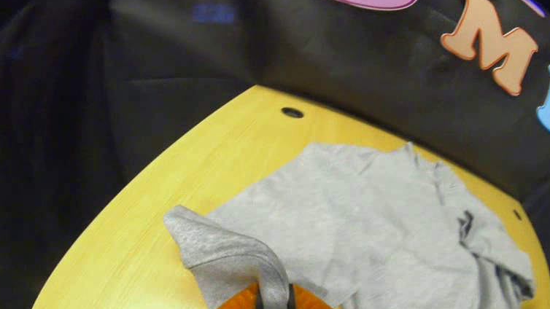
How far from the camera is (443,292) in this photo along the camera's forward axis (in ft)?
0.583

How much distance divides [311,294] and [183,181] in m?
0.216

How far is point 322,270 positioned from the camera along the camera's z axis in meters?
0.195

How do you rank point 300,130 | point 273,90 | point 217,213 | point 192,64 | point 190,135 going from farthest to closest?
point 273,90, point 192,64, point 300,130, point 190,135, point 217,213

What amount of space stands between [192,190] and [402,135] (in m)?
0.556

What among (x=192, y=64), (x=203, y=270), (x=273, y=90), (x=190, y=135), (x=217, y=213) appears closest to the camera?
(x=203, y=270)

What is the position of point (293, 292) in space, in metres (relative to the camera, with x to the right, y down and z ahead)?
(0.011, 0.091, 0.114)

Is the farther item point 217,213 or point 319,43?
point 319,43

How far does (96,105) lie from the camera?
0.438 metres

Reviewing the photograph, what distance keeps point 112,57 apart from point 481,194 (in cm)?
104.8

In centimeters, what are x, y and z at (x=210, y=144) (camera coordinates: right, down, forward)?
(-9.9, -1.9, 35.1)

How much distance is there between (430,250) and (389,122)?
417 mm

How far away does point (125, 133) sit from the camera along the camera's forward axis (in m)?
0.554

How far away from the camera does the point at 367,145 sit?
1.528ft

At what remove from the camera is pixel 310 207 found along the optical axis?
0.268 meters

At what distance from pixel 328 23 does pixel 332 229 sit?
1.639 ft

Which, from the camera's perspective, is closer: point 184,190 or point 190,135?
point 184,190

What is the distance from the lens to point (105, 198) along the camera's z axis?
540mm

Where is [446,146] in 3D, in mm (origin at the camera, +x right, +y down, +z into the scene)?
(481, -52, 536)

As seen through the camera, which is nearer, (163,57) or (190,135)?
(190,135)

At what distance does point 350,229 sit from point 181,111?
532 millimetres

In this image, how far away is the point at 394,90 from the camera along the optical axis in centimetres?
51.0

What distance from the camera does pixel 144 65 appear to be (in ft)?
1.571
